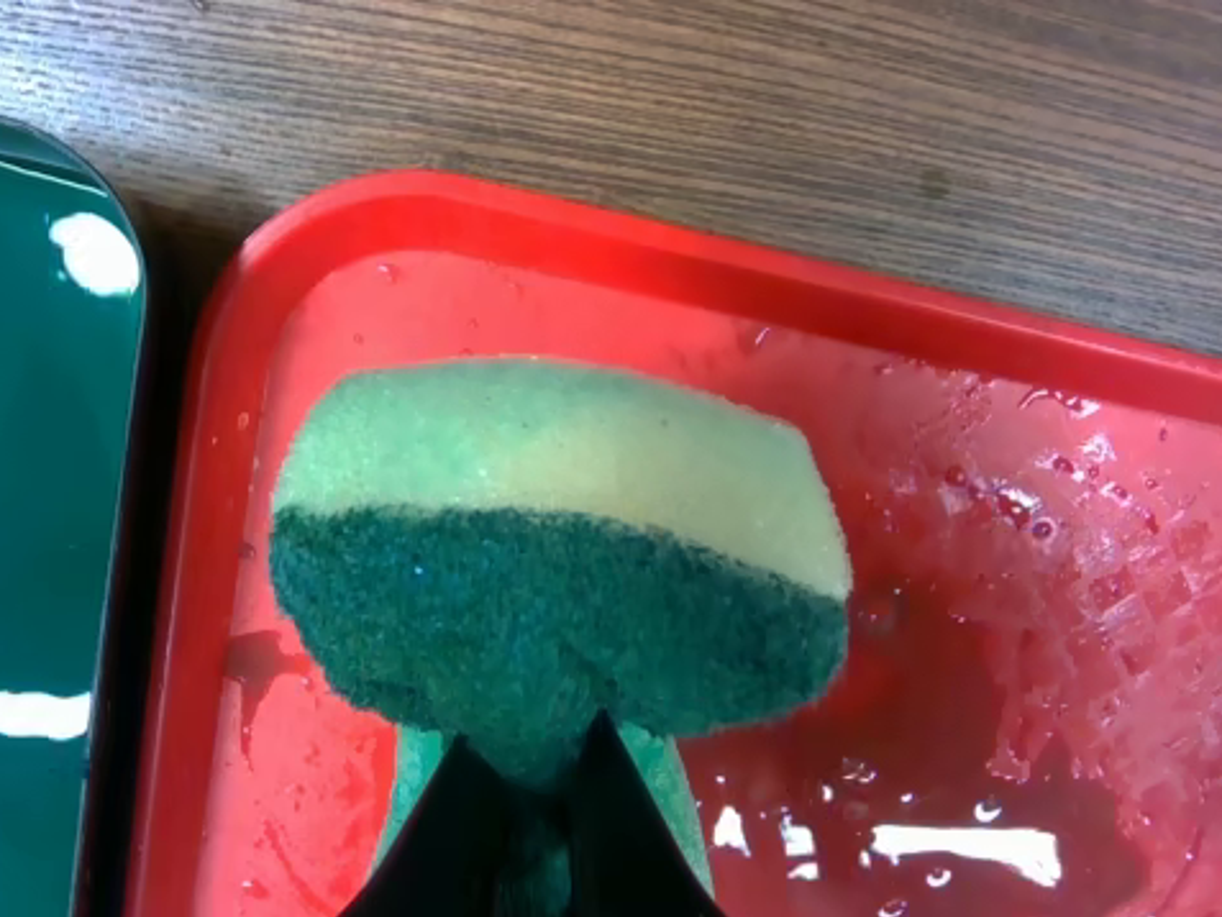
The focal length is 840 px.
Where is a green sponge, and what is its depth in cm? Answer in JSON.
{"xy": [554, 559], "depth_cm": 8.1}
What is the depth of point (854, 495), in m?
0.209
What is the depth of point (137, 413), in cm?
17.2
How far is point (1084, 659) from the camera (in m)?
0.229
